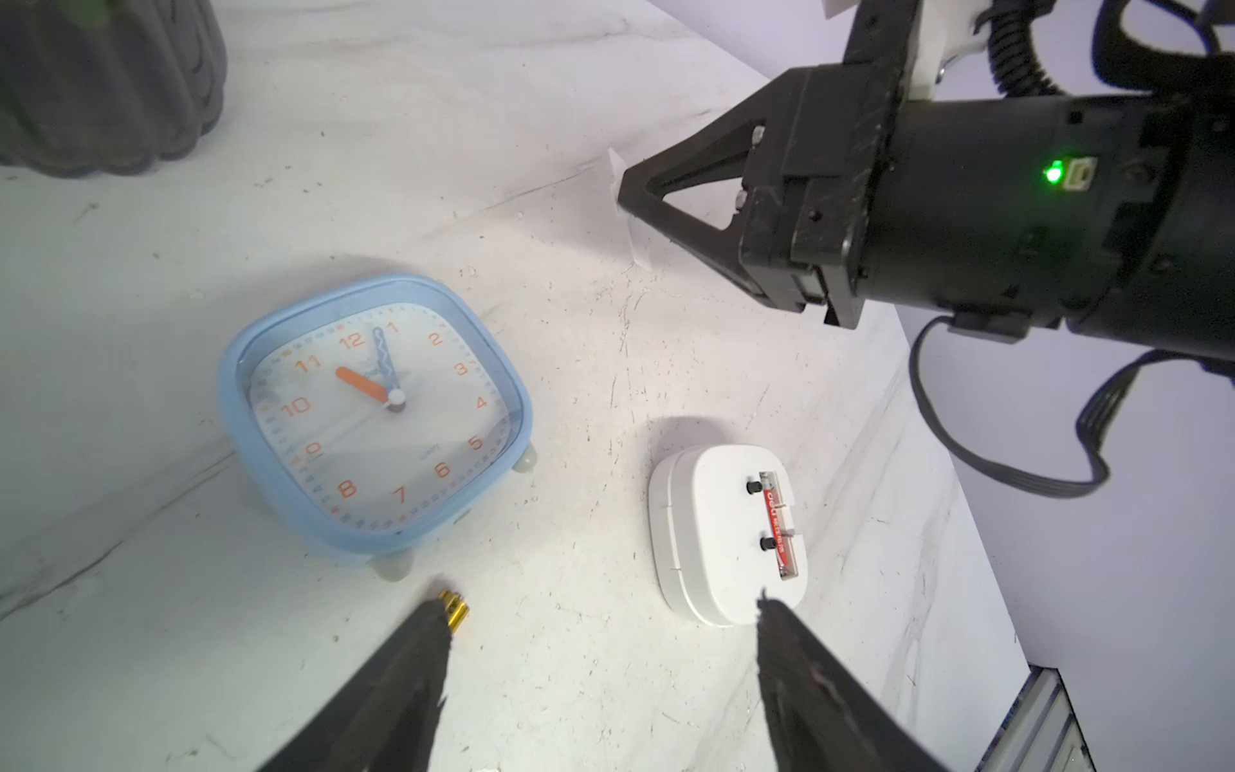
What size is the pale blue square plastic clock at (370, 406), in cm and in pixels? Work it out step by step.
Real span ~ 9.0 cm
Opposite edges: (302, 303), (448, 522)
Apparent span = sqrt((448 - 302)**2 + (522 - 303)**2) = 263 px
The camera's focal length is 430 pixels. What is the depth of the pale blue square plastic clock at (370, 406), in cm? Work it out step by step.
Depth = focal length * real span / apparent span = 430 * 9.0 / 263 = 14.7 cm
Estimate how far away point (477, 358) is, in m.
0.190
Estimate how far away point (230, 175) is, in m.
0.187
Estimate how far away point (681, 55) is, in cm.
45.2
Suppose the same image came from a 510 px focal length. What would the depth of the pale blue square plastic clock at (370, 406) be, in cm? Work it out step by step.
Depth = focal length * real span / apparent span = 510 * 9.0 / 263 = 17.5 cm
